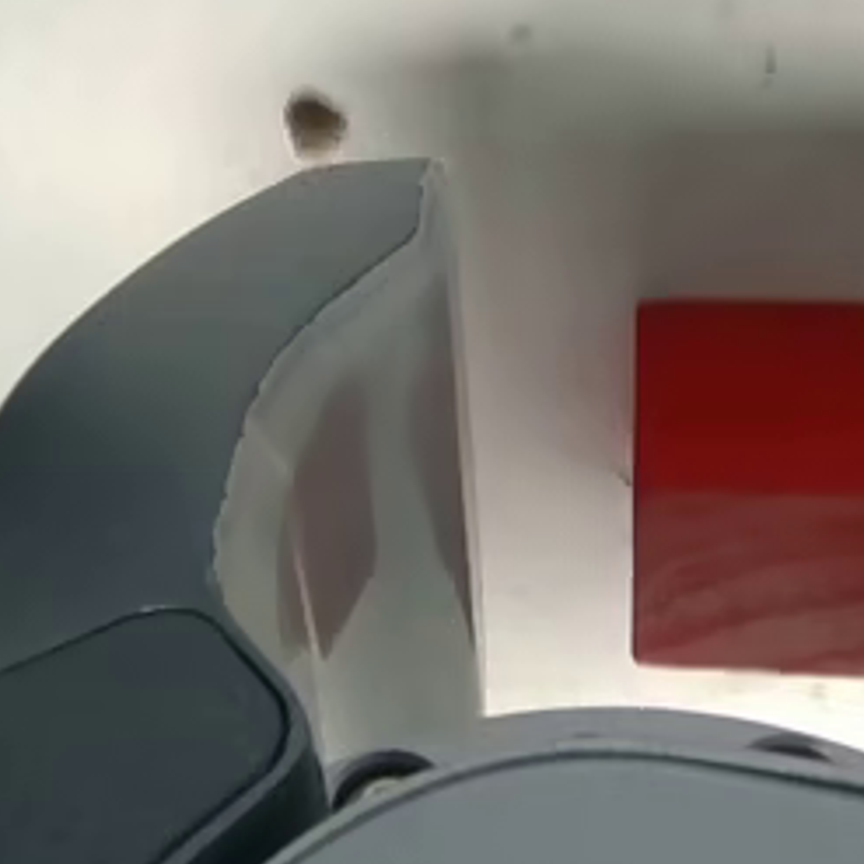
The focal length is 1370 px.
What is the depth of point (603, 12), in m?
0.18
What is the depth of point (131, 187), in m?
0.21
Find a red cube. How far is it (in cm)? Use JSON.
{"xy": [781, 470], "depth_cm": 18.1}
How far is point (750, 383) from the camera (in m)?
0.20
